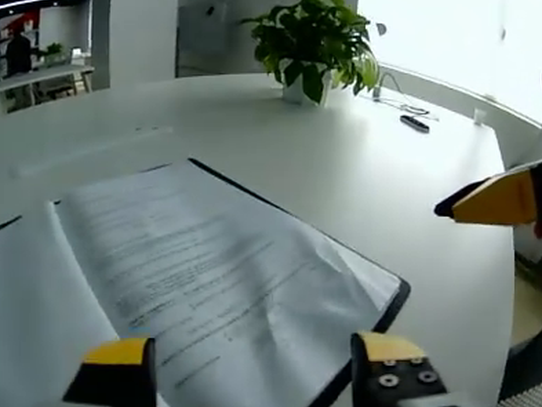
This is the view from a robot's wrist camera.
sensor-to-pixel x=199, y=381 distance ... 13.3cm.
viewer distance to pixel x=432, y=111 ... 120.5cm.
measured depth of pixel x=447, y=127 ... 91.6cm.
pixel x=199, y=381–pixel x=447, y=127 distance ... 111.6cm.
